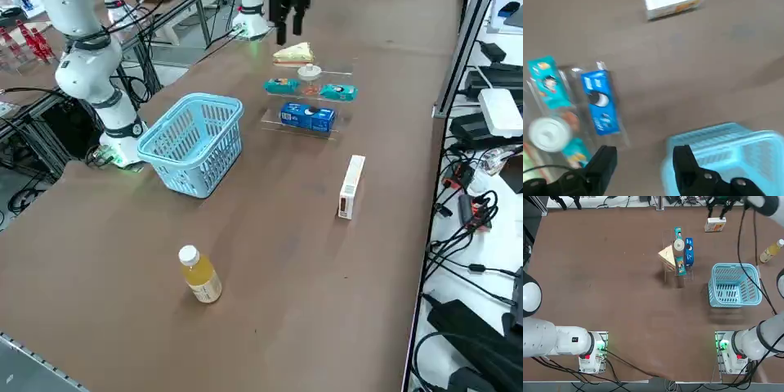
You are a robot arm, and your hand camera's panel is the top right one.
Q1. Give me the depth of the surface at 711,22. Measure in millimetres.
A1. ~501 millimetres.

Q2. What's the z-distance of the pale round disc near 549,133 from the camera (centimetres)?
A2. ~35.4 centimetres.

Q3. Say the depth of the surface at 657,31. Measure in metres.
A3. ~0.496 metres.

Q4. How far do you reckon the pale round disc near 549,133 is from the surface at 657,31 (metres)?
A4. ~0.394 metres.

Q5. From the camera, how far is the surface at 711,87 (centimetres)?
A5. ~54.3 centimetres.

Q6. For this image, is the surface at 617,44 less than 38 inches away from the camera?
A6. Yes.

